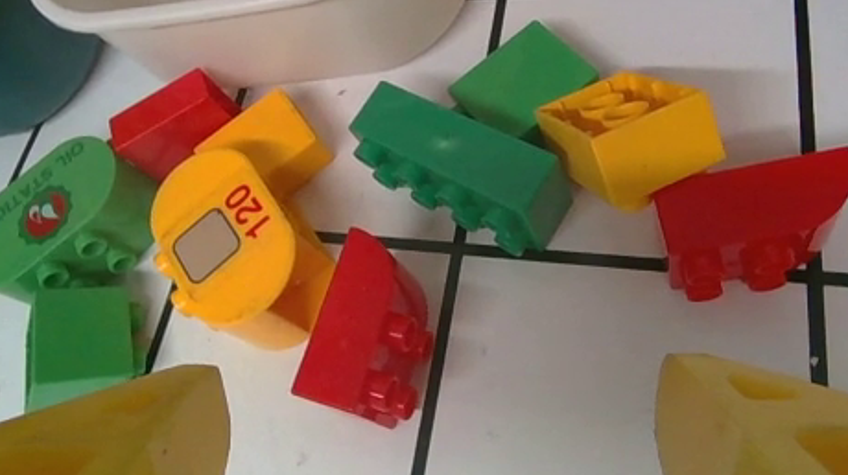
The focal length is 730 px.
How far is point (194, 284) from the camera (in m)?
0.213
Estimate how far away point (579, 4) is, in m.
0.259
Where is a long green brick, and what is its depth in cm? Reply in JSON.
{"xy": [498, 181], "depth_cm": 20.0}
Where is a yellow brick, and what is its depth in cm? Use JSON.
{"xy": [629, 135], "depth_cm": 17.8}
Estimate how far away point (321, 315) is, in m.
0.195
